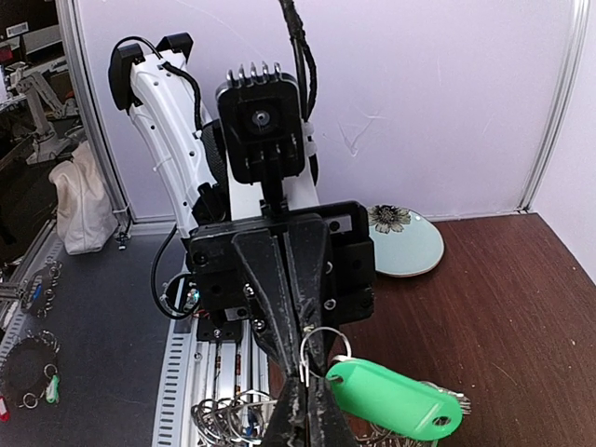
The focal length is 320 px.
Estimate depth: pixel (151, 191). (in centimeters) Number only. 61.8
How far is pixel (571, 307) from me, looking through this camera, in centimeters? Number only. 44.3
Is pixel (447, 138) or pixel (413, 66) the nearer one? pixel (413, 66)
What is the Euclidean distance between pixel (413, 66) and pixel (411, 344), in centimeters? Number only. 48.1
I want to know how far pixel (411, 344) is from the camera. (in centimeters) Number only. 43.1
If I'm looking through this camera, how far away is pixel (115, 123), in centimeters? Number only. 51.8
